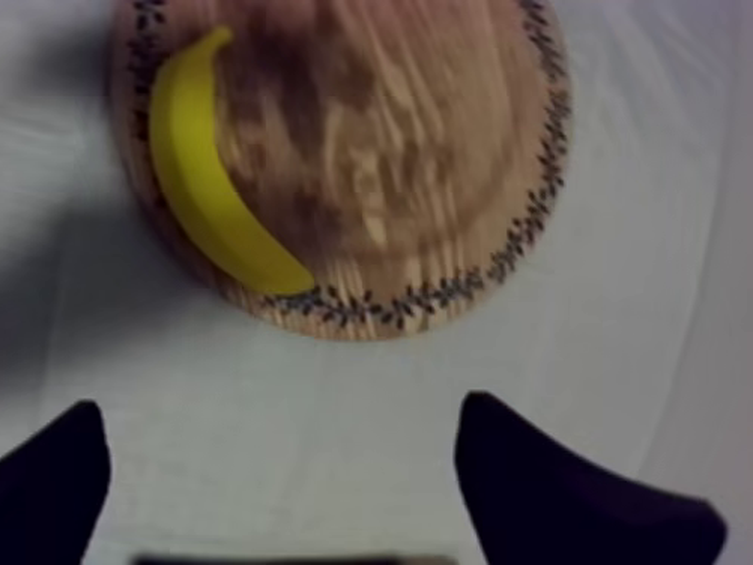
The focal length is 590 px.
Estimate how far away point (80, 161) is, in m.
0.282
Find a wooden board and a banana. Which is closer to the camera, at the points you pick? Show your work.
Wooden board: at (417, 152), depth ≈ 34.1 cm
Banana: at (208, 182), depth ≈ 26.7 cm
Comparison: 26.7 < 34.1
Answer: banana
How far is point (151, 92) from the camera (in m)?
0.279
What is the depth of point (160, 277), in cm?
30.9
